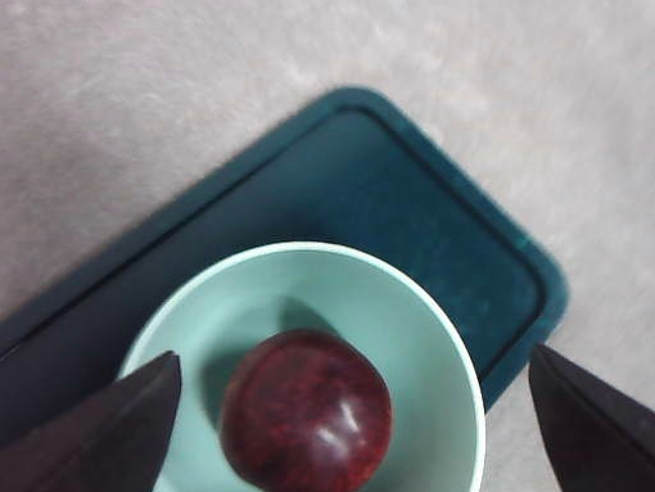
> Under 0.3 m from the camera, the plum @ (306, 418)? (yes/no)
yes
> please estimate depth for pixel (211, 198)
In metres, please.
0.27 m
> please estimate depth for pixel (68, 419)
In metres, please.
0.10 m
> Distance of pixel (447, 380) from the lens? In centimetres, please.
22 cm
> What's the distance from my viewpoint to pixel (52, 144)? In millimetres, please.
276 mm
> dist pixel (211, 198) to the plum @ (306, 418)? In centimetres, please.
12 cm
